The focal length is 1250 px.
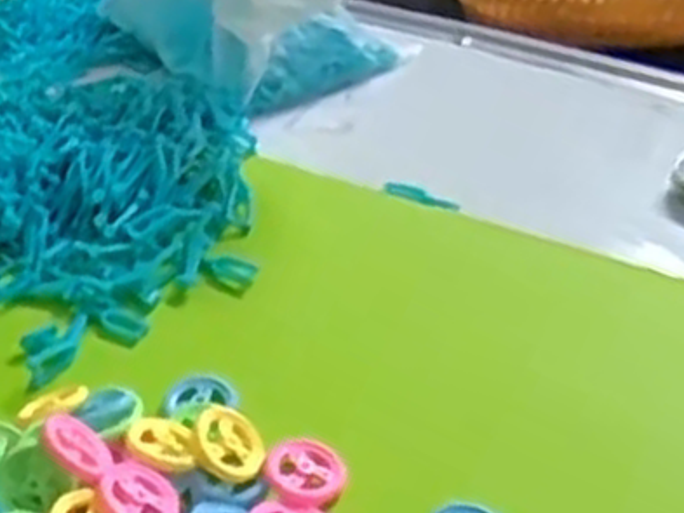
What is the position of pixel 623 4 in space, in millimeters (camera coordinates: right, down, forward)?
(180, -163, 820)

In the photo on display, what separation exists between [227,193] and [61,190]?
0.259ft

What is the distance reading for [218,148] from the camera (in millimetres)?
626

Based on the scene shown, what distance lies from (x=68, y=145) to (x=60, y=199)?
0.102 ft

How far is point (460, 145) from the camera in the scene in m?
0.663

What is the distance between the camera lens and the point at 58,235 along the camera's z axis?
577 mm

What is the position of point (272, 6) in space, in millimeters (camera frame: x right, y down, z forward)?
(-33, -120, 590)

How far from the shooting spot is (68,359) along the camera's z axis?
0.531m

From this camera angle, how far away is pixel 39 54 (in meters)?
0.716

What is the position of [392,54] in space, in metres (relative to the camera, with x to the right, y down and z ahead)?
(0.028, -0.112, 0.694)

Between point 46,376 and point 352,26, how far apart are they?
27.7cm

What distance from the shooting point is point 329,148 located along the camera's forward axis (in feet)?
2.174

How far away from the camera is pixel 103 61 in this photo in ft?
2.310

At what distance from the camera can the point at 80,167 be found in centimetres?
58.6

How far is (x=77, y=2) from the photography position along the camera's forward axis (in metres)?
0.753
